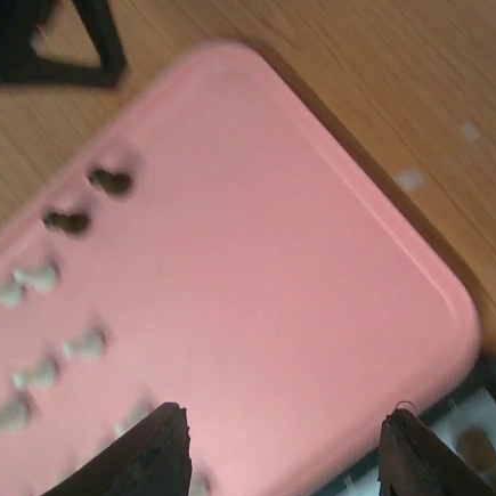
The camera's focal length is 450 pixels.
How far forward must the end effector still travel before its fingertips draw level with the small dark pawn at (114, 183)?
17.3cm

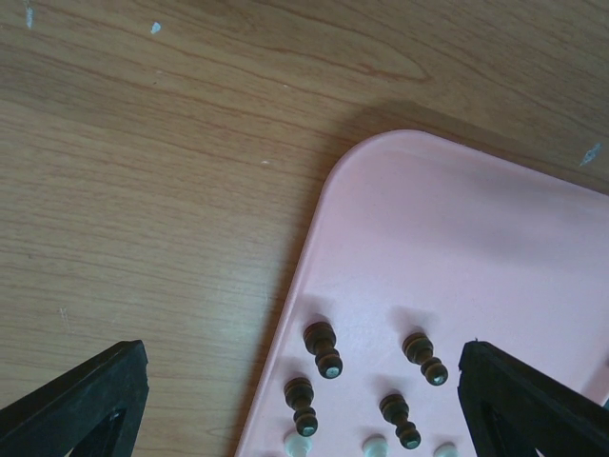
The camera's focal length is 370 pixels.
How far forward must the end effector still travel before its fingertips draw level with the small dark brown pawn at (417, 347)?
7.8cm

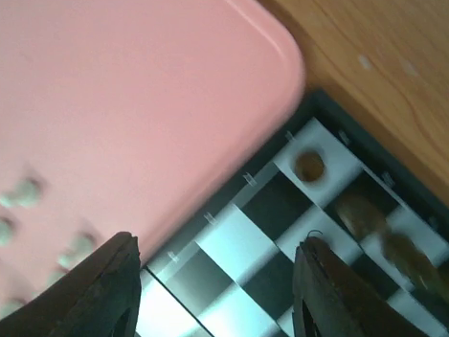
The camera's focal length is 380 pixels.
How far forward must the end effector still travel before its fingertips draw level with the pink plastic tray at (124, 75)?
14.6cm

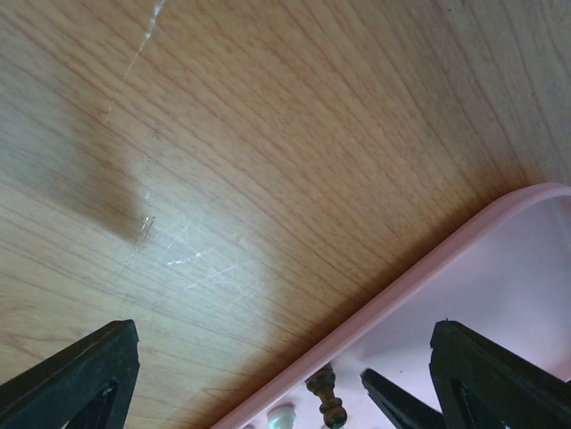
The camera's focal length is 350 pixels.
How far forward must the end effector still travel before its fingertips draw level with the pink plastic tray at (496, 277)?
7.5cm

